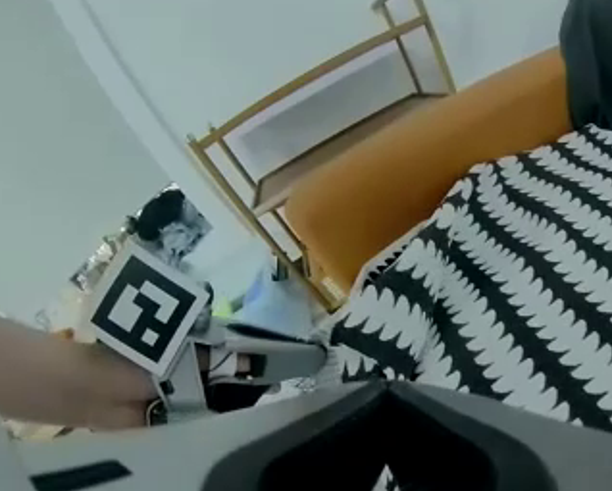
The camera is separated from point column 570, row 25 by 0.283 m.
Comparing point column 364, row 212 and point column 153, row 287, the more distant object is point column 364, row 212.
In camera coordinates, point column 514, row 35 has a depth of 0.497 m.
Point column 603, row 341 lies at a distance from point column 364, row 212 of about 0.334 m.
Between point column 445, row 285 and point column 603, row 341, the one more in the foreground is point column 603, row 341.
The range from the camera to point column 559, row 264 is 0.239 m.
